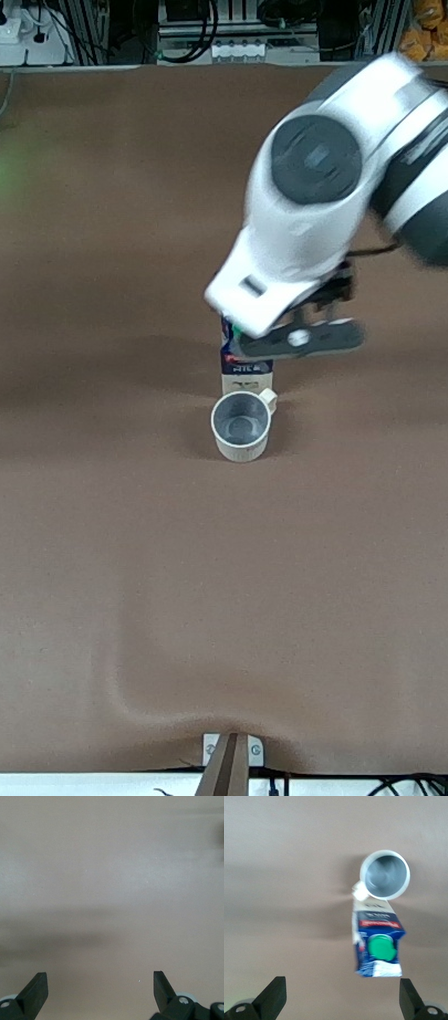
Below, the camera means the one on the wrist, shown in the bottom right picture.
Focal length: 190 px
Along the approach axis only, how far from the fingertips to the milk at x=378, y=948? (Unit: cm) 10.1 centimetres
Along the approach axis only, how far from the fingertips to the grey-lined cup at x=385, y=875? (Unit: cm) 27.1 centimetres
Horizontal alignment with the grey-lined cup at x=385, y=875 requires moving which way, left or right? right
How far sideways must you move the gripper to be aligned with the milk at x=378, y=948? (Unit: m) right by 0.041 metres
